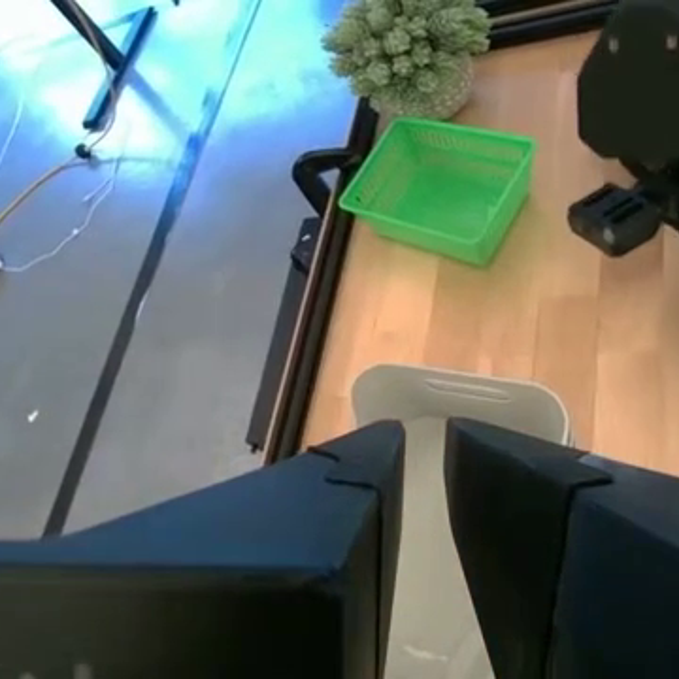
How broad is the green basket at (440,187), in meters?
About 0.157 meters.
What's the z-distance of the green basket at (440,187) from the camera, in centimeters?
About 62.1 centimeters from the camera.
